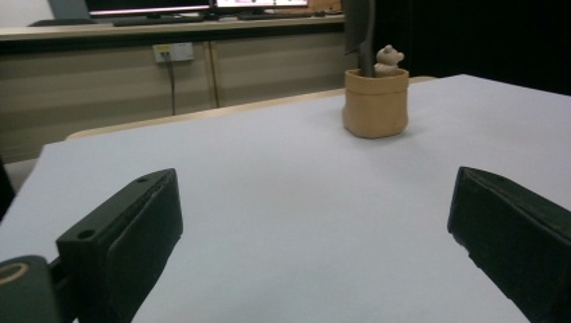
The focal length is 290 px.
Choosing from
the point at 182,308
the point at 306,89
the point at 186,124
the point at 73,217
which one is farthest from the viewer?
the point at 306,89

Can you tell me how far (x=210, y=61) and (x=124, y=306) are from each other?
1.525 metres

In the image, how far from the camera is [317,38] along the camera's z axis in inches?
65.36

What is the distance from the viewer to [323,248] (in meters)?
0.217

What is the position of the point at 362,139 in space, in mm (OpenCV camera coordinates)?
(99, -29, 375)

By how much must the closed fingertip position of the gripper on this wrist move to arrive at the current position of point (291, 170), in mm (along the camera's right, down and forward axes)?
(-3, 2, 200)

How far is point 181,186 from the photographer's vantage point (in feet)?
0.954

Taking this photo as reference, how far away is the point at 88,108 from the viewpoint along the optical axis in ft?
4.256

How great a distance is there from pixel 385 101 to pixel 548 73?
2.828 ft

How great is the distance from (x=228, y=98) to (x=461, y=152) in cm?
139.3

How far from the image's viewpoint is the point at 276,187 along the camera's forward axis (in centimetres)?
28.6

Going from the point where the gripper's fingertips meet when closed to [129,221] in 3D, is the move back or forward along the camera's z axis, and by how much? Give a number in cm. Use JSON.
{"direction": "back", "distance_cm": 4.6}

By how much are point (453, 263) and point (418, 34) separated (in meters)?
1.363

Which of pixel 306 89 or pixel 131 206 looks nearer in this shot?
pixel 131 206

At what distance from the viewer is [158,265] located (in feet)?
0.255

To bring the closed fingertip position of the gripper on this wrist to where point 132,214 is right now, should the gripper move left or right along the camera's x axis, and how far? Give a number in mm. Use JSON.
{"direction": "left", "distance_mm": 46}

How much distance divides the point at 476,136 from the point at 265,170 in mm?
278

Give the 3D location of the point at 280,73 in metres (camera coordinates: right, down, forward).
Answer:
(-0.029, -0.503, 1.663)

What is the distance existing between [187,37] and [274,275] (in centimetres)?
137.3

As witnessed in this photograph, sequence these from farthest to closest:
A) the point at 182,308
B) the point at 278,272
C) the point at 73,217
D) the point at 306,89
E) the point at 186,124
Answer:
the point at 306,89
the point at 186,124
the point at 73,217
the point at 278,272
the point at 182,308

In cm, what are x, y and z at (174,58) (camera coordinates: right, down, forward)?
(-51.4, -47.6, 134.2)

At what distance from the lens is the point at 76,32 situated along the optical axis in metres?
1.148

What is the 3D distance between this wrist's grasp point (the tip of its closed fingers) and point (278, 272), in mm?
110

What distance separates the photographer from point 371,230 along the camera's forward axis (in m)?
0.231

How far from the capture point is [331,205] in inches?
10.25
